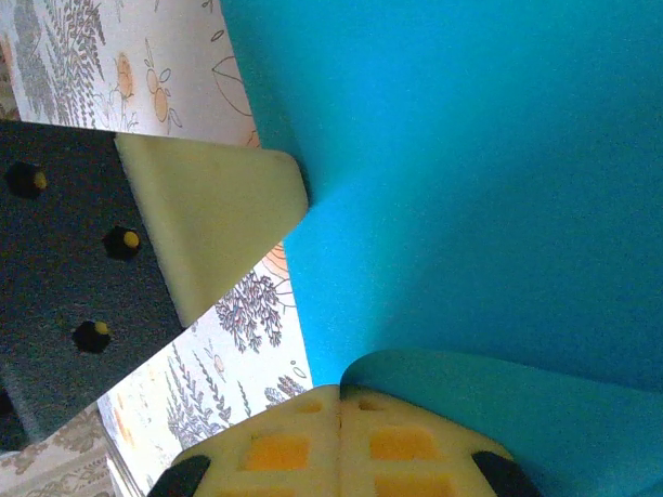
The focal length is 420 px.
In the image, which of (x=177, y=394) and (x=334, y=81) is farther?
(x=177, y=394)

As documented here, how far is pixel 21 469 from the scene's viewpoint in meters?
0.570

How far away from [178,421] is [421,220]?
0.229 metres

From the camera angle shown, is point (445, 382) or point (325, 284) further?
point (325, 284)

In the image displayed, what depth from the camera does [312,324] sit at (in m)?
0.110

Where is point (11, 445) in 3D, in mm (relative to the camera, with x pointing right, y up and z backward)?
(-59, -37, -78)

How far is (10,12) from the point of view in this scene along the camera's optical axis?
1.177ft

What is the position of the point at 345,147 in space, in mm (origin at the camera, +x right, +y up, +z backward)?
(3, 20, -84)

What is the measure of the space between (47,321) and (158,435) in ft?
0.899

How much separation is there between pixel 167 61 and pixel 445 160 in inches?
4.56

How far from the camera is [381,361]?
0.086 metres

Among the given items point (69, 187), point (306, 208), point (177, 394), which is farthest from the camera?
point (177, 394)

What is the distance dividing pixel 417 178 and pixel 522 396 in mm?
38

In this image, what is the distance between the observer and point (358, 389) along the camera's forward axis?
0.283 feet

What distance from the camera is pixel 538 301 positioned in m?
0.061

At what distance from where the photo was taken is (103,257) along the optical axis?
70 millimetres

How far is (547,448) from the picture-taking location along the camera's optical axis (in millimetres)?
61

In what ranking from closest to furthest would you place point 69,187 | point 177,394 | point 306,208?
point 69,187 → point 306,208 → point 177,394

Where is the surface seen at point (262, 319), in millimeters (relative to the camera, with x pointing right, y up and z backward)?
(-22, -22, -133)

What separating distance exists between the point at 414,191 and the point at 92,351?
62 millimetres

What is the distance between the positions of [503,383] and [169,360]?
0.205 meters

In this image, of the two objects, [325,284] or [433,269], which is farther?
[325,284]

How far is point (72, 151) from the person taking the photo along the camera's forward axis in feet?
0.219
